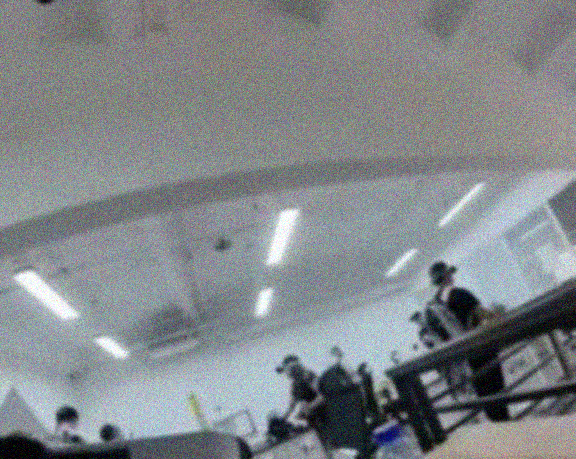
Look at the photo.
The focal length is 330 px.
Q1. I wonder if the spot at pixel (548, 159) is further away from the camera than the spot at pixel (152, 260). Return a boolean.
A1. false

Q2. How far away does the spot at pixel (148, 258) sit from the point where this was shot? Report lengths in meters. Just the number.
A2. 4.26

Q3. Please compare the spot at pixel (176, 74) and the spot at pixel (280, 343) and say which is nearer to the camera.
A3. spot at pixel (176, 74)

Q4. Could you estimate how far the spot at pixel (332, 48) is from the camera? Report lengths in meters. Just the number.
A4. 2.53

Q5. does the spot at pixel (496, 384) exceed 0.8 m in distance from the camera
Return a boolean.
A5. true

